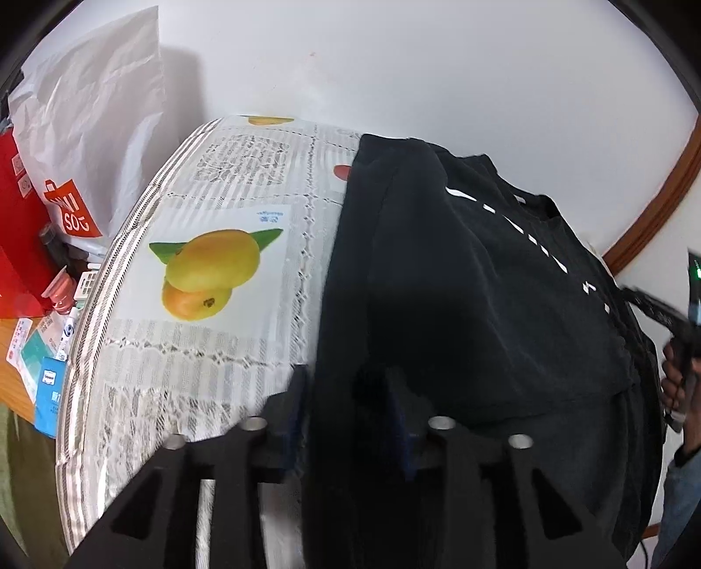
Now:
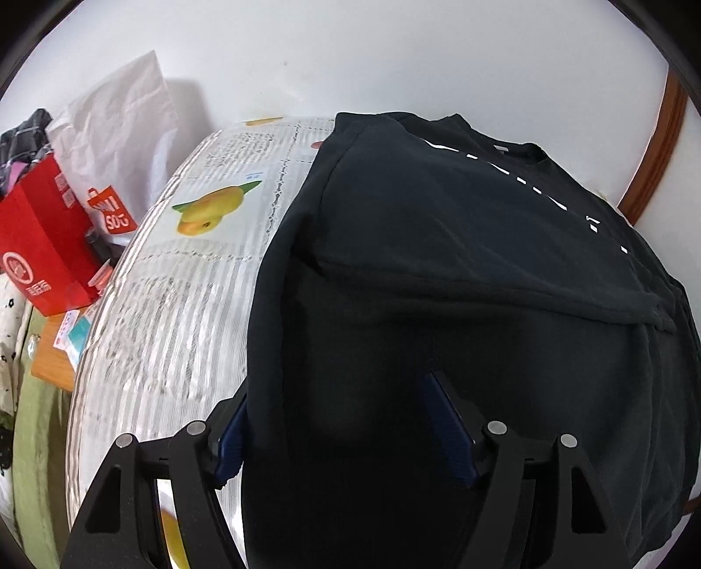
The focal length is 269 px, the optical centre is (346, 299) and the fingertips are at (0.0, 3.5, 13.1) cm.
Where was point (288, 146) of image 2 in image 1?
[304, 167]
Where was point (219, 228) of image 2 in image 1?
[228, 310]
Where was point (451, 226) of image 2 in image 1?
[503, 330]
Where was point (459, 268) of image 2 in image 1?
[508, 385]
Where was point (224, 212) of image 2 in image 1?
[233, 283]
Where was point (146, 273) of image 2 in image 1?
[122, 372]
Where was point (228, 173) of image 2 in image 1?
[227, 197]
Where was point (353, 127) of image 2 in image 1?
[385, 158]
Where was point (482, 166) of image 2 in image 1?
[501, 224]
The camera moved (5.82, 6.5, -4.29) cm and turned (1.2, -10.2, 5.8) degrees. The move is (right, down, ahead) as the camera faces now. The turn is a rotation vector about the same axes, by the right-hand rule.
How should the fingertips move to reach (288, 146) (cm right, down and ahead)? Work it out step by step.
In image 1: (304, 167)
Lens distortion: too large to triangulate
Estimated depth ≈ 26.8 cm
Right of the camera ≈ -6.8 cm
Down from the camera ≈ -17.6 cm
Offset = (right, down, depth) - fingertips = (-6.8, -17.6, 26.8) - (0.0, 3.5, 13.1) = (-6.8, -21.1, 13.7) cm
Between the fingers? no
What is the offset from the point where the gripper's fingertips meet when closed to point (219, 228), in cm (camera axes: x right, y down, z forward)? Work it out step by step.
In image 1: (228, 310)
Lens distortion: too large to triangulate
Estimated depth ≈ 18.4 cm
Right of the camera ≈ -9.7 cm
Down from the camera ≈ -5.5 cm
Offset = (right, down, depth) - fingertips = (-9.7, -5.5, 18.4) - (0.0, 3.5, 13.1) = (-9.7, -9.0, 5.3) cm
Between the fingers? no
